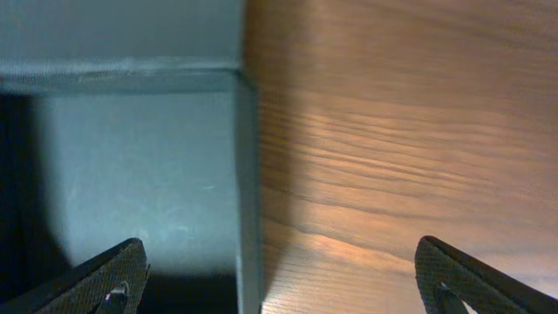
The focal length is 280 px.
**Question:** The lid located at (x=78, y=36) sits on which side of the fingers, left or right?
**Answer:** left

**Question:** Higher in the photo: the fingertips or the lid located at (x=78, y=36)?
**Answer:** the lid located at (x=78, y=36)

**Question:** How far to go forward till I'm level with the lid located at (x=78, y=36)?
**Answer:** 7.5 cm

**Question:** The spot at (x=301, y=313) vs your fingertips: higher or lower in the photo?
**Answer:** lower

